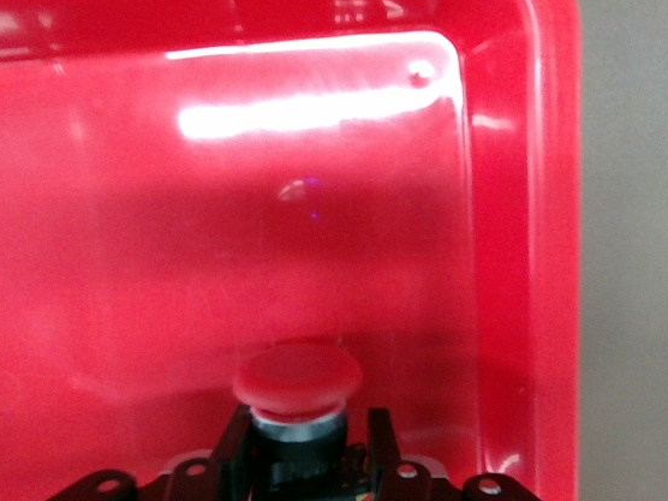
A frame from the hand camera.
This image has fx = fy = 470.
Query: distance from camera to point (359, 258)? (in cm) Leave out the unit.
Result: 16.1
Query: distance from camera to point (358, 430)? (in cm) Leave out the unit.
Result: 17.2
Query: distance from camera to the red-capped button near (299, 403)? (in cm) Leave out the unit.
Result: 12.8
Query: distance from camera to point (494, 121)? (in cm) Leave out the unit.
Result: 14.5
